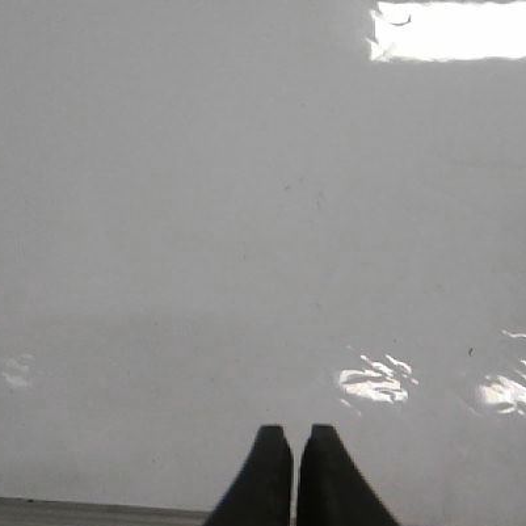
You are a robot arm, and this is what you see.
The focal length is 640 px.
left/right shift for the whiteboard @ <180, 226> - left: 4.5 cm
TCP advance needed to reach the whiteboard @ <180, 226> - 15.6 cm
